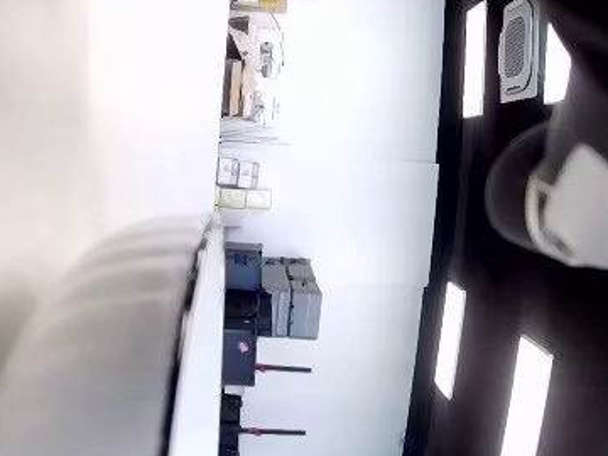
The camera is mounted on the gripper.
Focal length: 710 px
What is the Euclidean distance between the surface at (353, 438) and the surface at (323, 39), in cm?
239.2 centimeters

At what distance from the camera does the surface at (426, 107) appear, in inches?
143.8 inches

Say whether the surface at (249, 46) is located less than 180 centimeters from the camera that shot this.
No

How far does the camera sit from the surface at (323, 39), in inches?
139.4 inches

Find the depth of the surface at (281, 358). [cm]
407.1 centimeters

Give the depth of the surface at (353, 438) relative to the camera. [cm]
424.4 centimeters

